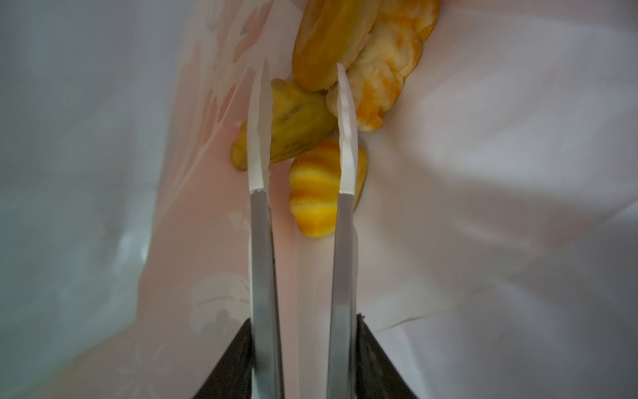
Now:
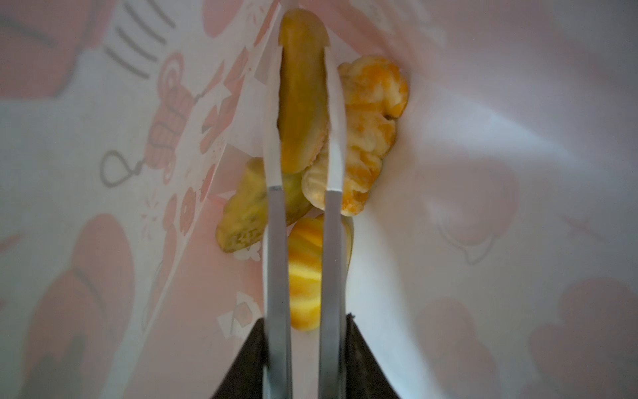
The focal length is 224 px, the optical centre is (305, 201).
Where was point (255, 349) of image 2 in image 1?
on the gripper
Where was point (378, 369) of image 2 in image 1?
on the gripper
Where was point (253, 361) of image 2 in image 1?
on the gripper
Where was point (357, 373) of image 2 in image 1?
on the gripper
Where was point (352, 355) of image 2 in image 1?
on the gripper
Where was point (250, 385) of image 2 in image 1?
on the gripper
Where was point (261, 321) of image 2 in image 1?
on the gripper
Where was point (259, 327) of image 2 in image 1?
on the gripper
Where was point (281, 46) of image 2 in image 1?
out of view
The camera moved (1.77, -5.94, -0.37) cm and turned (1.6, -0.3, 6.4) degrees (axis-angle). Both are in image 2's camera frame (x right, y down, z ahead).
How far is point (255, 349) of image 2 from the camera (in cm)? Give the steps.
Same point in image 1: it moves with the camera, so can't triangulate
Depth ≈ 7.5 cm
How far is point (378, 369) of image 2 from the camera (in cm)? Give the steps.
Same point in image 1: it moves with the camera, so can't triangulate
Depth ≈ 6.6 cm
